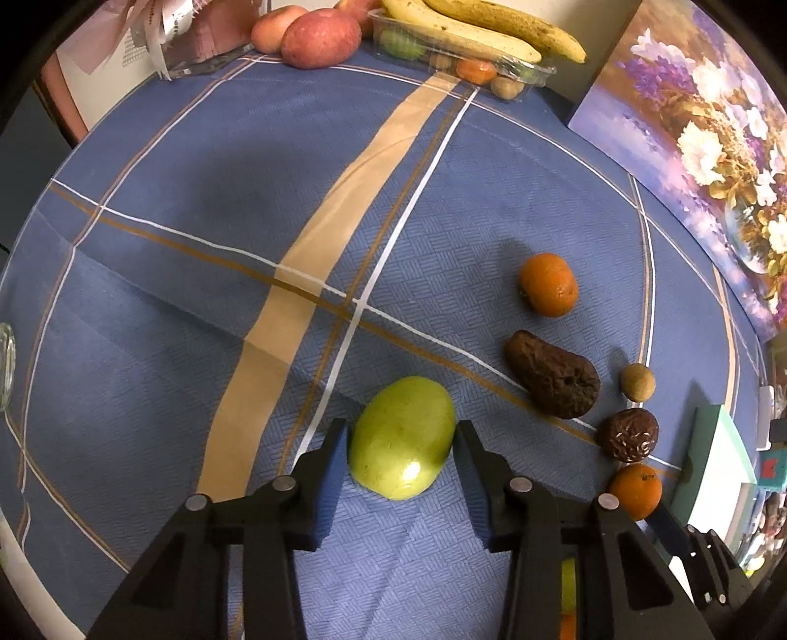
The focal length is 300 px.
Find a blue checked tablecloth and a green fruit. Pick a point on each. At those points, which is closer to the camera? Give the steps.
Blue checked tablecloth: pixel (196, 256), depth ≈ 13.4 cm
Green fruit: pixel (401, 437), depth ≈ 9.9 cm
Depths: 9.9 < 13.4
Answer: green fruit
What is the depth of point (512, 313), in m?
0.154
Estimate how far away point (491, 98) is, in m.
0.205
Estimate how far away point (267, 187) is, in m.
0.148
